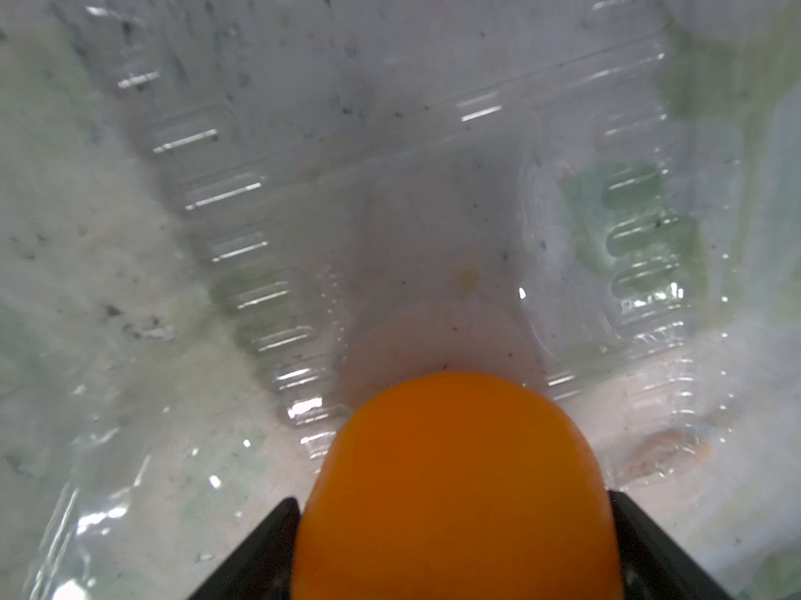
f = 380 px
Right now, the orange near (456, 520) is 2.7 centimeters from the gripper tips.
